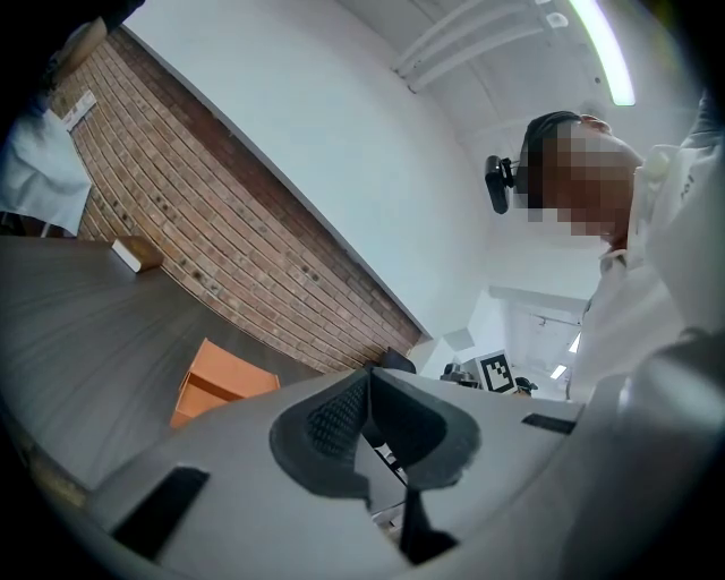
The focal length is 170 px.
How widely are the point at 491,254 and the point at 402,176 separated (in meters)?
1.353

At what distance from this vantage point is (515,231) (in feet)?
5.018

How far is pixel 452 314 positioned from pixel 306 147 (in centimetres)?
152.9

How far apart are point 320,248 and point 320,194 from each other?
0.282 metres

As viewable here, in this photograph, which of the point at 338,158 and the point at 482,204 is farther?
the point at 482,204

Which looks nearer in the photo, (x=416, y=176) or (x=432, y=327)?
(x=416, y=176)

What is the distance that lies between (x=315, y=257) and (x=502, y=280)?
5.320 ft

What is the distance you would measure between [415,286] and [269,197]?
0.992m

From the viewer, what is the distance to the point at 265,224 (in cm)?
72.5

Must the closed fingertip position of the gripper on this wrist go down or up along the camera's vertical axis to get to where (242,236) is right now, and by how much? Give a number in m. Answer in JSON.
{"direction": "up", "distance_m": 0.292}

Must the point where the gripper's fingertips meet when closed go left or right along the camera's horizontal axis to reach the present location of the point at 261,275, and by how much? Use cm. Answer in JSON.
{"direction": "left", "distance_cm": 50.4}

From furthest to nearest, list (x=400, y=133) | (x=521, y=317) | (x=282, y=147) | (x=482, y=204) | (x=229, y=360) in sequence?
(x=521, y=317) > (x=482, y=204) > (x=400, y=133) > (x=282, y=147) > (x=229, y=360)

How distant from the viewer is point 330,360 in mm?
1017

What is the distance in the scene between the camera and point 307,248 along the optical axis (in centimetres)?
85.3

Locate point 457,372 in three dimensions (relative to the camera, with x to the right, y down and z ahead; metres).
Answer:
(0.141, 0.129, 0.227)

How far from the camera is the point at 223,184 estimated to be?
583 millimetres

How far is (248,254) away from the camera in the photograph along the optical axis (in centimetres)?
70.5

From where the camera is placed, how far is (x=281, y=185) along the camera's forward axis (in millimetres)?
724

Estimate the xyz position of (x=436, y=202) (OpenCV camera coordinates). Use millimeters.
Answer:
(533, -631, 1131)

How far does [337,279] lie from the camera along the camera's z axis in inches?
38.19

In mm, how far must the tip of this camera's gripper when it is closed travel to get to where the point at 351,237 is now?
784

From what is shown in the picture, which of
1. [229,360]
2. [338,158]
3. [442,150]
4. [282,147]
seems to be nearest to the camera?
[229,360]

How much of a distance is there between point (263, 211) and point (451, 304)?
150.5 centimetres

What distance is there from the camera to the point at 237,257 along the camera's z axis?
68.0 centimetres

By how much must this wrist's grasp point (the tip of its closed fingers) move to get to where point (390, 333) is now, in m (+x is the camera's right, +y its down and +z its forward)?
(0.188, 0.294, 1.147)

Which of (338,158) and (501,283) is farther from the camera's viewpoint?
(501,283)

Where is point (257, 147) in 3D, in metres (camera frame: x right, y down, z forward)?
(-0.450, -0.592, 0.532)
